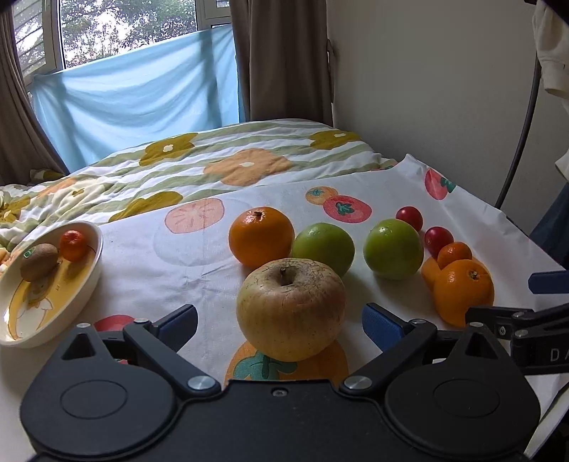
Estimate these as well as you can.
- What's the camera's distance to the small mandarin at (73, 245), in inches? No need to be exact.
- I'd say 10 inches.
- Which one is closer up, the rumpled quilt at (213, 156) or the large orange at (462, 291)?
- Looks like the large orange.
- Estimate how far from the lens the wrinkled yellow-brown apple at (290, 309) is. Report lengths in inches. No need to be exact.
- I'd say 5 inches.
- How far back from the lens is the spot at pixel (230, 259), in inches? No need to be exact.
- Looks like 10 inches.
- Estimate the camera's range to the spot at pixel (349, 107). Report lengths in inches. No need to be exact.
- Close to 47 inches.
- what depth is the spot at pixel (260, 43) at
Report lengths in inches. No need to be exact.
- 42 inches.
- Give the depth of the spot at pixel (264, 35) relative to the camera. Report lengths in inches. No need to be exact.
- Looks like 40 inches.
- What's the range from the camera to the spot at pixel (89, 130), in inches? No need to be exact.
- Around 45 inches.
